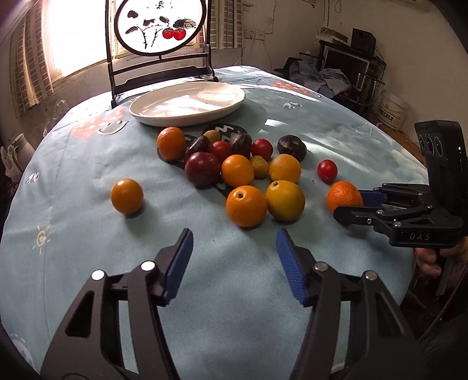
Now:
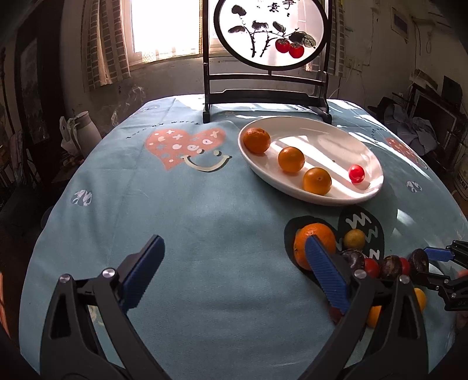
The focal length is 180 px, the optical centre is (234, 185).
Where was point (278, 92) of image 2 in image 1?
[170, 71]
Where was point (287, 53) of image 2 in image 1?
[172, 38]
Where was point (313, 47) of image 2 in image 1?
[194, 28]
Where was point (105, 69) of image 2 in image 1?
[32, 91]
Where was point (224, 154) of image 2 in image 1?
[124, 121]
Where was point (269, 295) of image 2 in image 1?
[145, 180]
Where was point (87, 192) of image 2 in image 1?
[36, 173]
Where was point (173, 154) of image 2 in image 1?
[89, 131]
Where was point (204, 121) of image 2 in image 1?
[112, 107]
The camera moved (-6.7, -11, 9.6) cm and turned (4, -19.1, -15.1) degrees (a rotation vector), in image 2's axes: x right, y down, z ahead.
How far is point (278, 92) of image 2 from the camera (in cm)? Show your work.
In image 1: (170, 71)
Lens distortion: too large to triangulate
Depth ≈ 45.5 cm
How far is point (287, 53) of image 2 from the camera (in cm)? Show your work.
In image 1: (172, 38)
Lens distortion: too large to triangulate
Depth ≈ 36.6 cm
